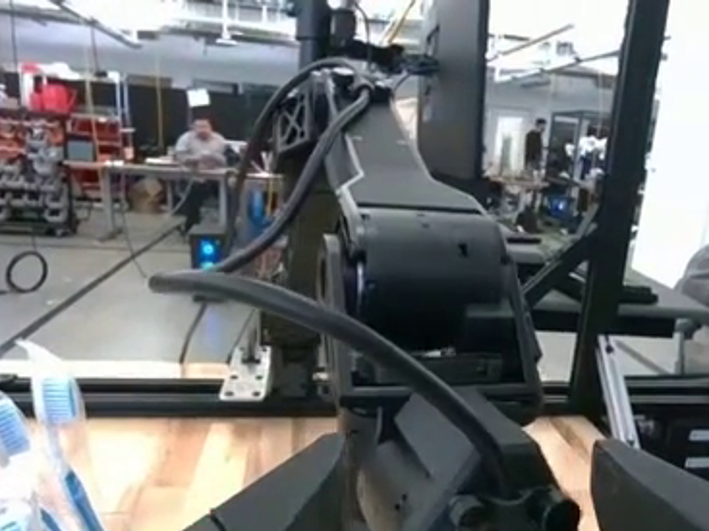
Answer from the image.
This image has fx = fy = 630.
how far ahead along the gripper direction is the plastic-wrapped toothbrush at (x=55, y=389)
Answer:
180 millimetres.
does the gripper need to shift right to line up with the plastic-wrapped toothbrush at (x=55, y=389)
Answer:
No.
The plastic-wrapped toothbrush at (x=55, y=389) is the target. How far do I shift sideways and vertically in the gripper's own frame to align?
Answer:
Left by 185 millimetres; down by 63 millimetres.
